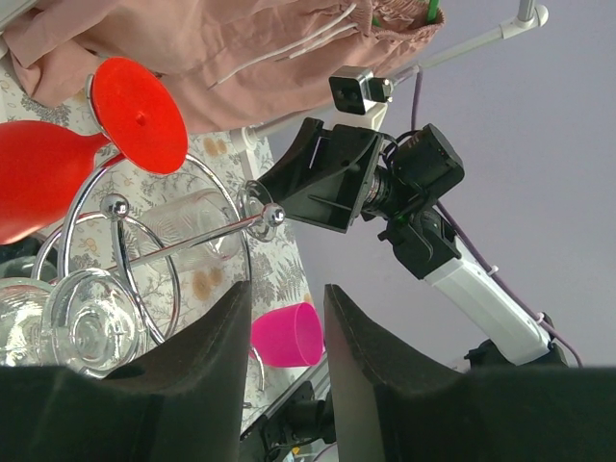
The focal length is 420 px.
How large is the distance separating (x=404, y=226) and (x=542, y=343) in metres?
0.240

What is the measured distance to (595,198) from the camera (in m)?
0.814

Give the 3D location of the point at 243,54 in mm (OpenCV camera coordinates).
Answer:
(-86, -237, 552)

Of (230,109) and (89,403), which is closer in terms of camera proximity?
(89,403)

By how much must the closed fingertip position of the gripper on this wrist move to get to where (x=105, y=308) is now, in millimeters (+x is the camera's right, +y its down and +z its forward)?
(-79, 12, 22)

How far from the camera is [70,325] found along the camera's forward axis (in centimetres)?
15.0

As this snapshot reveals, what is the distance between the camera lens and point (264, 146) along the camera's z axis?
0.953 m

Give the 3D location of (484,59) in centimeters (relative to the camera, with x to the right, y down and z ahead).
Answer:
(36.3, -35.4, 86.1)

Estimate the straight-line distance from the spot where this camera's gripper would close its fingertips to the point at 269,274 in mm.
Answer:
679

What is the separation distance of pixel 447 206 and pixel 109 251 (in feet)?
2.281

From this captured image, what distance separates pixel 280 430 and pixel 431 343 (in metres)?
0.429

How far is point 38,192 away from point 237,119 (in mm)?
459

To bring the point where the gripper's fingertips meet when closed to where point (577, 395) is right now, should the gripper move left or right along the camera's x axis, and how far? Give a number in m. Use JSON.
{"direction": "right", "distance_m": 0.028}

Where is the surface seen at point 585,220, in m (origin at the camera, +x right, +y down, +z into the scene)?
(0.545, -0.020, 0.824)

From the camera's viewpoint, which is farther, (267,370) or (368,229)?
(368,229)

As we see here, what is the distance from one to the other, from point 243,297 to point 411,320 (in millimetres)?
902

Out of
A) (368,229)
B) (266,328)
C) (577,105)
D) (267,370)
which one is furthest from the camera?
(368,229)

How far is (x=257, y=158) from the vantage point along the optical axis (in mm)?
905

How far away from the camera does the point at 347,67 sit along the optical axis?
423mm

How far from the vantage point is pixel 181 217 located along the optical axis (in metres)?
0.343

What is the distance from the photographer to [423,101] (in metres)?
0.914

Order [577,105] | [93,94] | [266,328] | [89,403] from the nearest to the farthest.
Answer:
1. [89,403]
2. [93,94]
3. [266,328]
4. [577,105]

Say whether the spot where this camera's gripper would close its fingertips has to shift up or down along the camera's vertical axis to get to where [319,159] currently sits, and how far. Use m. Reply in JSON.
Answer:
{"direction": "up", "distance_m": 0.089}

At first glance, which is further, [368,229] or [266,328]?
[368,229]

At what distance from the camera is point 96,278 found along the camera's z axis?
0.564 ft

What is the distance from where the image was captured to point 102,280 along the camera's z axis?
17.5cm

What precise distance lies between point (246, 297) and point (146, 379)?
0.073 meters
